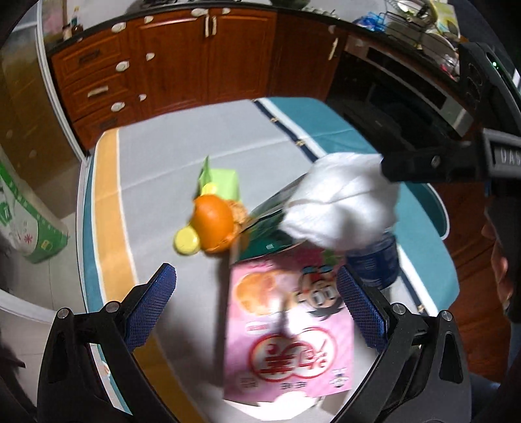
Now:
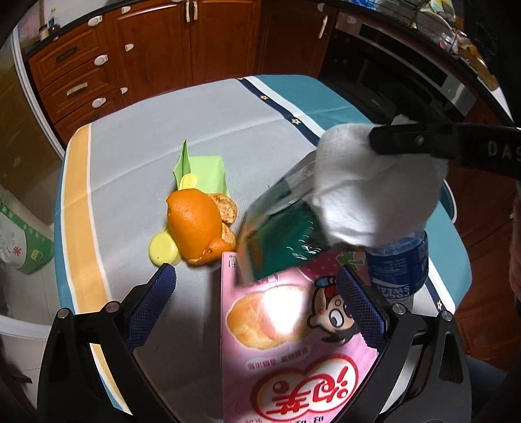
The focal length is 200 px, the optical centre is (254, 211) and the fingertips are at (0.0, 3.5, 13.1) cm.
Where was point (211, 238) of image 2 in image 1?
[224, 233]
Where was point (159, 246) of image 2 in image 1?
[183, 238]
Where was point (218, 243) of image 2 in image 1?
[230, 238]
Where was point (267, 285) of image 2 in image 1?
[267, 268]
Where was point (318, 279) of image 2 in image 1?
[306, 266]
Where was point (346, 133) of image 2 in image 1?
[330, 160]
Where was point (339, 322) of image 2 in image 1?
[320, 301]
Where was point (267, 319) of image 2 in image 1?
[265, 292]
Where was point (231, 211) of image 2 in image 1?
[242, 214]
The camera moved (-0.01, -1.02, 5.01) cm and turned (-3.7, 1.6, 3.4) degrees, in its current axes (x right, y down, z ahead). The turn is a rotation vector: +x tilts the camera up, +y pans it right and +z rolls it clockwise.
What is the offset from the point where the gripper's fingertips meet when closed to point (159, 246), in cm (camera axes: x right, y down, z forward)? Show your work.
Same point in image 1: (183, 238)
Lens distortion: too large to triangulate
Estimated depth ≈ 15.4 cm
Right of the camera ≈ -8.1 cm
Down from the camera ≈ 3.0 cm
Offset = (right, down, depth) − fingertips = (-8.1, 3.0, 15.4) − (0.0, 3.5, 13.1) = (-8.1, -0.5, 2.3) cm
Between the fingers? no
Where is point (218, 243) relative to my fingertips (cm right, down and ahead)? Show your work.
Same point in image 1: (230, 238)
Lens distortion: too large to triangulate
Estimated depth ≈ 14.6 cm
Right of the camera = (x − centre x) × depth ÷ focal length = (218 − 254) × 14.6 ÷ 200 = -2.6 cm
Down from the camera = (y − centre y) × depth ÷ focal length = (243 − 211) × 14.6 ÷ 200 = 2.3 cm
Offset = (right, down, depth) − fingertips = (-2.6, 2.3, 14.6) − (0.0, 3.5, 13.1) = (-2.6, -1.2, 1.5) cm
Between the fingers? no
